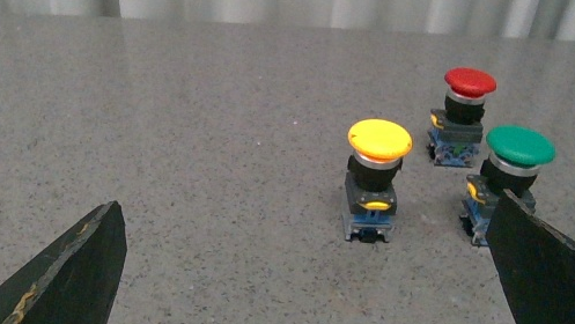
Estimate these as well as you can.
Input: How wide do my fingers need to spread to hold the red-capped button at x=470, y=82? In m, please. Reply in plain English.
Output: The real width of the red-capped button at x=470, y=82 is roughly 0.037 m.
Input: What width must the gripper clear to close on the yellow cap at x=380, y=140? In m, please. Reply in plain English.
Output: The real-world width of the yellow cap at x=380, y=140 is close to 0.038 m.
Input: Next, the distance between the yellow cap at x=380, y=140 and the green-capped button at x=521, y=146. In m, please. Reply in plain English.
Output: The segment joining the yellow cap at x=380, y=140 and the green-capped button at x=521, y=146 has a length of 0.085 m.
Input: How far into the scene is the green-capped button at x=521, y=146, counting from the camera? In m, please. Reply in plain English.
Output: The range from the camera to the green-capped button at x=521, y=146 is 0.276 m.
